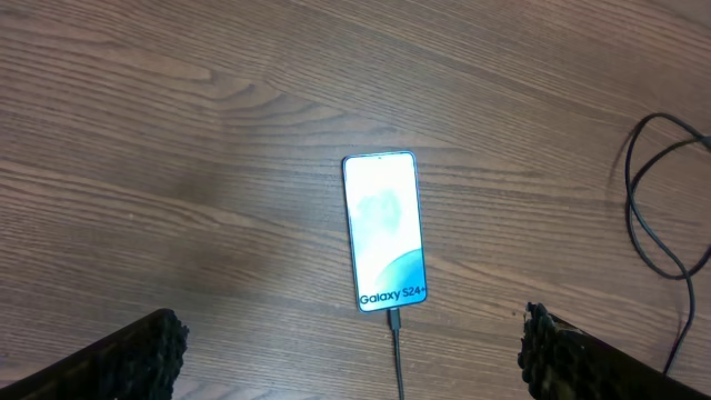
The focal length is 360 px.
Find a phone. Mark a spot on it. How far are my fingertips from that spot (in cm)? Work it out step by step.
Where the fingertips would meet: pixel (352, 328), depth ≈ 9.5 cm
Phone: pixel (379, 173), depth ≈ 36.1 cm
Forward = object depth - fingertip depth = 36.1 - 9.5 = 26.6 cm
Right of the fingertips ≈ 2.4 cm
Down from the fingertips ≈ -6.0 cm
Distance = √(forward² + right² + down²) = √(26.6² + 2.4² + (-6.0)²) = 27.4 cm
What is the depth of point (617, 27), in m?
0.441
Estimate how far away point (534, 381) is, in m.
0.093
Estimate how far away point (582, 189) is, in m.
0.432
